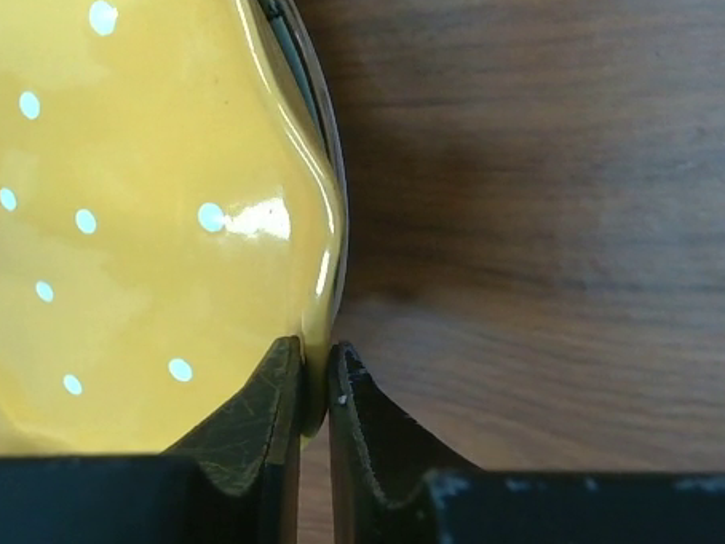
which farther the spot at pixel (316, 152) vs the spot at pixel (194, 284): The spot at pixel (194, 284).
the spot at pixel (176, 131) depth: 15cm.
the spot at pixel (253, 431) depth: 9cm.
